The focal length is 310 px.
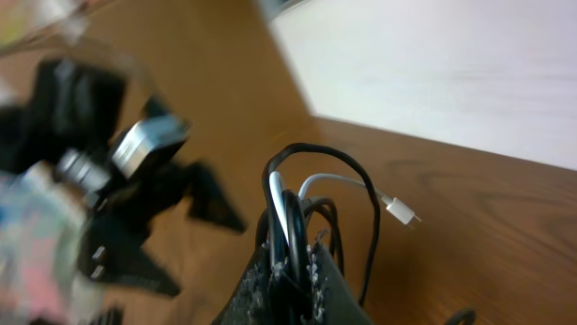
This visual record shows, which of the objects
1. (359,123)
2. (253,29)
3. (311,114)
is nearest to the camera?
(359,123)

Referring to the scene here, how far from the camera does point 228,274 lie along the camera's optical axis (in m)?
0.581

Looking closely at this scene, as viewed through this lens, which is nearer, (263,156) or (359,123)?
(359,123)

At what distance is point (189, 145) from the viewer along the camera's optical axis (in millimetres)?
975

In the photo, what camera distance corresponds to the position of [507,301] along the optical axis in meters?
0.330

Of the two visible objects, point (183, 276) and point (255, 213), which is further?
point (255, 213)

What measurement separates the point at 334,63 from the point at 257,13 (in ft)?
1.119

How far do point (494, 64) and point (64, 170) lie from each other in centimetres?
54.9

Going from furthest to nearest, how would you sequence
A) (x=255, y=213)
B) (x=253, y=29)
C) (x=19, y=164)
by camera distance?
(x=253, y=29)
(x=255, y=213)
(x=19, y=164)

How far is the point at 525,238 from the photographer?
1.235ft

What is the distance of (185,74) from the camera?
91.5 cm

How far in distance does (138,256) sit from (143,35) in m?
0.816

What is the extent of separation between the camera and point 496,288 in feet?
1.128

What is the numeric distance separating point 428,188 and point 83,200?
499 millimetres

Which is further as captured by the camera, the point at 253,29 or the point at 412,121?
the point at 253,29

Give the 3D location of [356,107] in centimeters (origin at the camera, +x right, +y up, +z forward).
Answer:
(18.3, 14.9, 82.7)

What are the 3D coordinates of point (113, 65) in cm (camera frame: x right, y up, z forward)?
(-48.9, 27.2, 83.9)

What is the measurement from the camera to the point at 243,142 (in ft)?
3.409

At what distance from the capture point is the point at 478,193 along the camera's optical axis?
46.7 cm

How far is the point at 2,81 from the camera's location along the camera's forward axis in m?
0.750

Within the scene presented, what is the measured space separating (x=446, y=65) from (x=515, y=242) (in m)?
0.291

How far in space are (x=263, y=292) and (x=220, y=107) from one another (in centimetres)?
95.7

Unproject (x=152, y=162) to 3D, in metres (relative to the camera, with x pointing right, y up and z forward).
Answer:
(-0.112, 0.000, 0.249)
